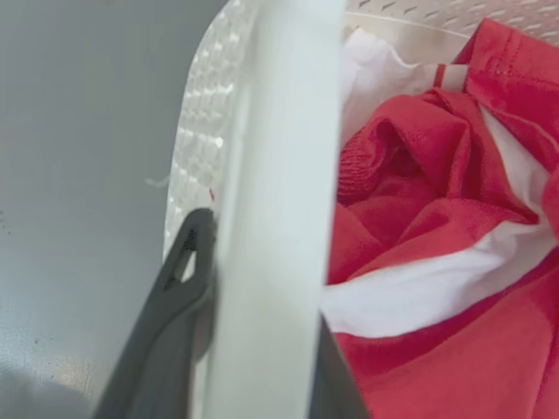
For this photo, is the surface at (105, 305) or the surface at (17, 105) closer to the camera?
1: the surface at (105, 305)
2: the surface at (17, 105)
2

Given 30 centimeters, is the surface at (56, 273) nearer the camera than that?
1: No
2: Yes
2

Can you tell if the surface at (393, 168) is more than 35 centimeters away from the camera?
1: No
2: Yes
1

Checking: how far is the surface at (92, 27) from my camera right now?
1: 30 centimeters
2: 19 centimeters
2

